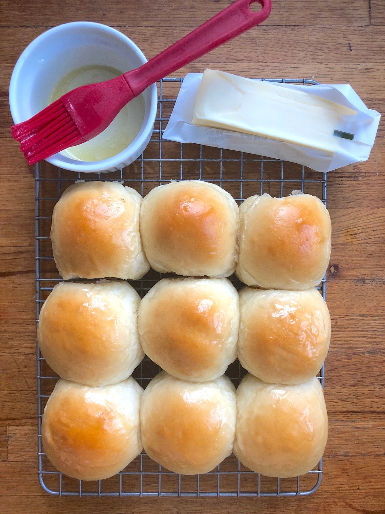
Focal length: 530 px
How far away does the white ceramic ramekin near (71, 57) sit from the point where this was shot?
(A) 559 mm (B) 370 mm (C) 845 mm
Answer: B
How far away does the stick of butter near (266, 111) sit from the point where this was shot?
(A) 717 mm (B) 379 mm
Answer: B
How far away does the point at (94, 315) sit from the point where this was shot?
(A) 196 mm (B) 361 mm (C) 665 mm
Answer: B
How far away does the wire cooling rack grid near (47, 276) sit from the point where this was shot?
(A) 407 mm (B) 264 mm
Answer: A
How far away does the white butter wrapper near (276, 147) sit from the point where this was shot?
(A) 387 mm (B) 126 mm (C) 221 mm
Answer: A
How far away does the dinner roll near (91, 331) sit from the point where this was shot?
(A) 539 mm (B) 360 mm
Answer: B
